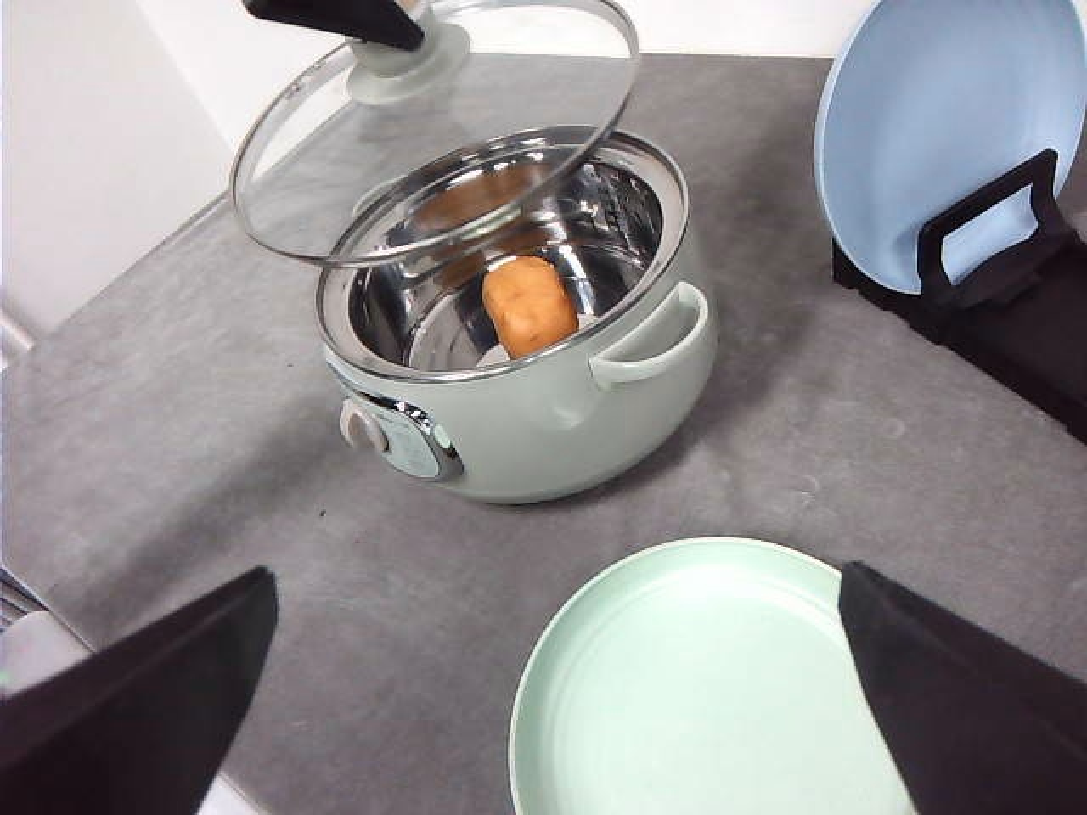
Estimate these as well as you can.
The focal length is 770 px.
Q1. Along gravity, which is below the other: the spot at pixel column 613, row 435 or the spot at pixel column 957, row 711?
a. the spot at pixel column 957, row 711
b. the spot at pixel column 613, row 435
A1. b.

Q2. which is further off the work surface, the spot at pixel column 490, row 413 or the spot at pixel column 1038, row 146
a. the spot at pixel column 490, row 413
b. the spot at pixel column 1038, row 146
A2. a.

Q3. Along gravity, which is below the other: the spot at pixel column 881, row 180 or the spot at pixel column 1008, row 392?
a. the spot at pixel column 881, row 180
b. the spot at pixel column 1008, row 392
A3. b.

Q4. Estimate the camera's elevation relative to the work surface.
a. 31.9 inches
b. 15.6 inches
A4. b.

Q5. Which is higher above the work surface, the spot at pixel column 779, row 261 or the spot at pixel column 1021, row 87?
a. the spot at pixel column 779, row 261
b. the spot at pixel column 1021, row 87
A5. b.

